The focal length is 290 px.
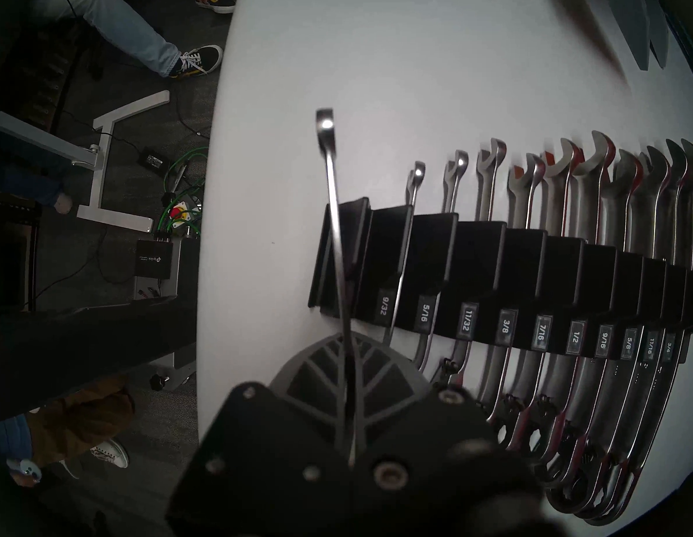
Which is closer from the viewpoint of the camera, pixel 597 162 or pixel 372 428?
pixel 372 428

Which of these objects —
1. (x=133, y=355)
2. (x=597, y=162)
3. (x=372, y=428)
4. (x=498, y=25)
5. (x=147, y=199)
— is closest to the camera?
(x=372, y=428)

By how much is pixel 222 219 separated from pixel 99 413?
4.854 ft

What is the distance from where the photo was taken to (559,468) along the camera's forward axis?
0.400 feet

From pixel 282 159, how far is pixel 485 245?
0.375ft

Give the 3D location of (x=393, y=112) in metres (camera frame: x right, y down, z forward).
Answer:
(0.026, -0.087, 0.151)

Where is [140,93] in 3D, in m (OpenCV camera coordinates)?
(-0.967, -0.814, 1.119)

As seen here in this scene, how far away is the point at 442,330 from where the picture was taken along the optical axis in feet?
0.407

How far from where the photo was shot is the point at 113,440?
1102 millimetres

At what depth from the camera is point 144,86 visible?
1.118 metres

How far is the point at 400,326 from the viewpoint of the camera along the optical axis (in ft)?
0.413

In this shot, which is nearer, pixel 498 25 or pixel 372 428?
pixel 372 428

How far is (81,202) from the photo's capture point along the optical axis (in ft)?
3.711

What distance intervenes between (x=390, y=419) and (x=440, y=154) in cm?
13.4

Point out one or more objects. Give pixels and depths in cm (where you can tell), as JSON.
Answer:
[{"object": "black rack", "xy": [504, 264]}, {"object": "slim silver wrench", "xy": [333, 199]}, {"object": "chrome ratchet wrench", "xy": [606, 395], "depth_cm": 12.7}]

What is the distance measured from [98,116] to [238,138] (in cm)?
166.6

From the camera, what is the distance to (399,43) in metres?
0.152

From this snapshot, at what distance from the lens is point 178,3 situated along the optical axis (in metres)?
1.118
